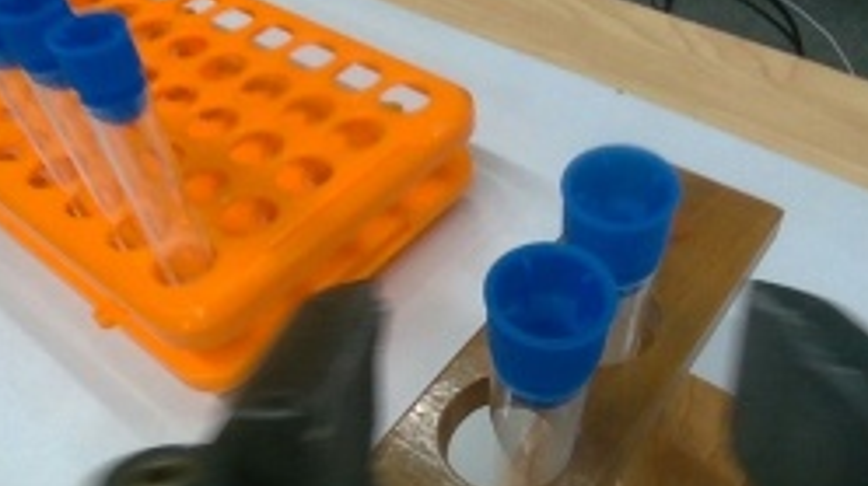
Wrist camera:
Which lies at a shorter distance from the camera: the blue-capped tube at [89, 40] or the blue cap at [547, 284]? The blue cap
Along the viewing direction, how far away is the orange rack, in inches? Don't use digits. Ten inches
